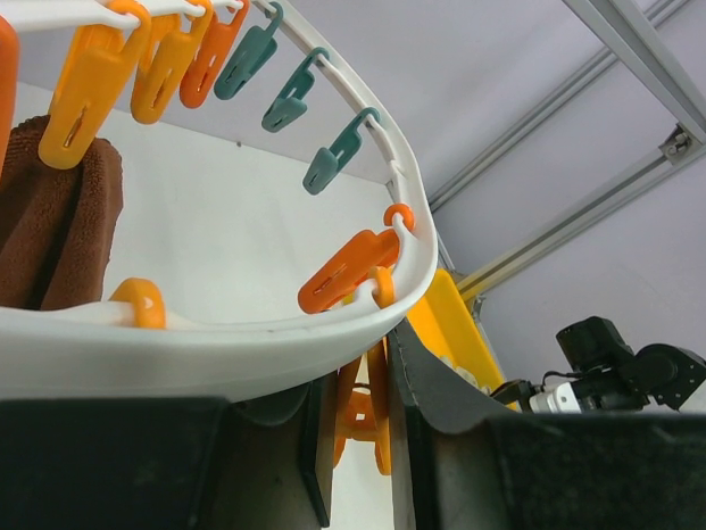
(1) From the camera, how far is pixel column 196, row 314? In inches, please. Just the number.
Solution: 21.1
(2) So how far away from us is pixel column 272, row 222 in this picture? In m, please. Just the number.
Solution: 0.707
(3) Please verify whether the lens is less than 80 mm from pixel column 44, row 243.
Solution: No
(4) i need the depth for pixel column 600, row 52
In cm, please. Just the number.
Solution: 84.6
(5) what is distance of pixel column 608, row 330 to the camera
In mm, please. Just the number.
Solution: 550
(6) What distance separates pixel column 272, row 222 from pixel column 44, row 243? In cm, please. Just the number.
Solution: 54.8
